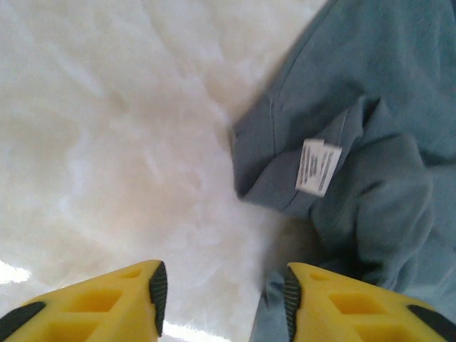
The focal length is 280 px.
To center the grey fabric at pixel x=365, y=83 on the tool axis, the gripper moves 3.6 inches to the right and 1.7 inches up.
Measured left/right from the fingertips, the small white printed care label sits 2.0 inches to the right.
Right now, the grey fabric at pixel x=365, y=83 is 6.3 inches from the gripper tips.
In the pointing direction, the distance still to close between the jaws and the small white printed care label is 2.7 inches.
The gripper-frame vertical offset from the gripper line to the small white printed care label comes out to 0.6 inches up.
